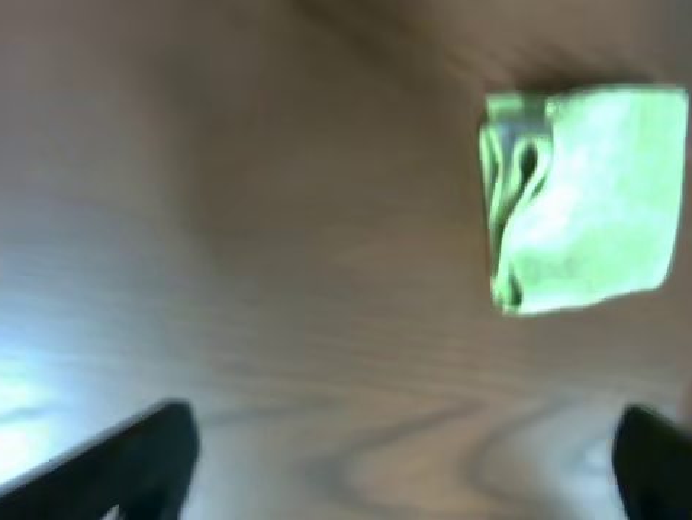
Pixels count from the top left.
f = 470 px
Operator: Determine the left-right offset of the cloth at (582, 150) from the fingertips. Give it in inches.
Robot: 4.5 right
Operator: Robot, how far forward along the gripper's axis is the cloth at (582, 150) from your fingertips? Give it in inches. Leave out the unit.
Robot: 8.9
